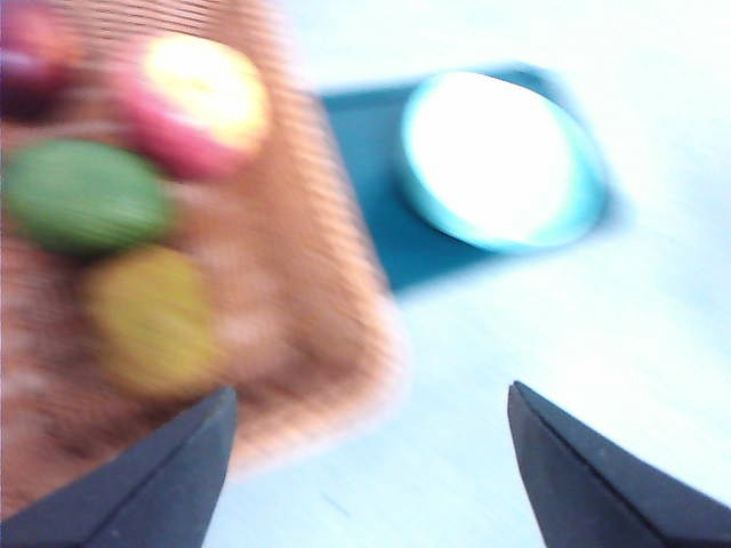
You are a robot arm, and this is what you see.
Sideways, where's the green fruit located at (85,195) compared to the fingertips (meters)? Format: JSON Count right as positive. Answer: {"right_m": -0.132}
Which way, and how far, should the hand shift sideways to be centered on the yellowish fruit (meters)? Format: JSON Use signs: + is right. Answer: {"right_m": -0.098}
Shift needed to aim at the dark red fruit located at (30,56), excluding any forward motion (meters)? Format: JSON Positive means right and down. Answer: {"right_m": -0.165, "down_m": -0.082}
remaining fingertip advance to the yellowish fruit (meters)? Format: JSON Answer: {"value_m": 0.103}
